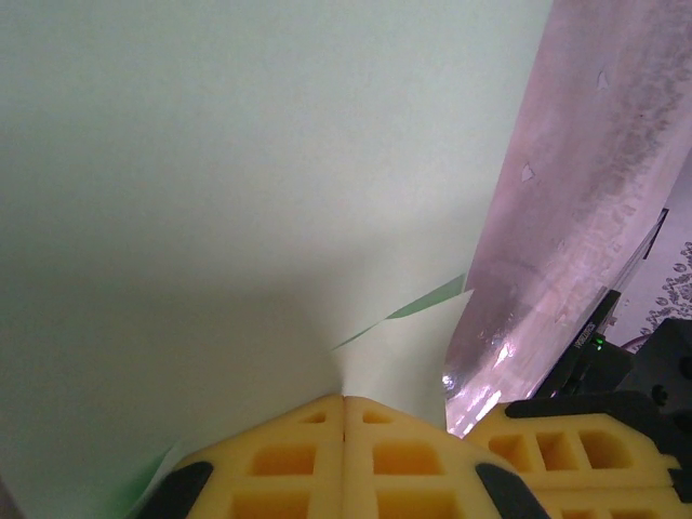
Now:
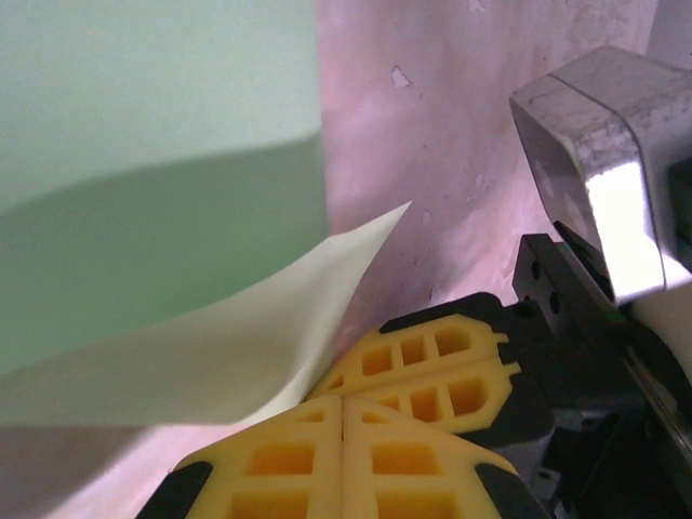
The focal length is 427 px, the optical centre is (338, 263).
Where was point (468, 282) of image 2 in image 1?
[528, 336]
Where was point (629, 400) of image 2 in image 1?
out of view
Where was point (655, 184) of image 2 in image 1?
out of view
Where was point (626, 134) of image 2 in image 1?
out of view
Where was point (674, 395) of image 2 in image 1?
out of view
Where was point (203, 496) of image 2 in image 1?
on the gripper
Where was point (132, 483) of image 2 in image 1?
out of view
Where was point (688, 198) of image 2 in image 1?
out of view
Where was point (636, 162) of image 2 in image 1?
out of view
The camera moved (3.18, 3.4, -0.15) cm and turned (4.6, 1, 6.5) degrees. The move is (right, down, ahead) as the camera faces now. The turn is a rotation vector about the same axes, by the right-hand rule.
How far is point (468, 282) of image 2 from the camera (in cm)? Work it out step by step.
In image 1: (528, 336)
Lens distortion: small
With the camera's turn undone = (528, 336) rotated by (-4.6, -1, -6.5) degrees = (531, 349)
Parallax in y = 349 - 282 = 67 px
Pixels from centre = 349 - 263 = 86 px
Depth = (focal length * move down - pixels from centre * move ahead) / parallax = (427 * 3.4 - 86 * (-0.15)) / 67 = (1451.8 - (-12.9)) / 67 = 1464.7 / 67 = 21.9 cm
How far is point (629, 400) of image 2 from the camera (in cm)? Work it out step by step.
In image 1: out of view, so can't triangulate
Estimated depth: about 9.5 cm
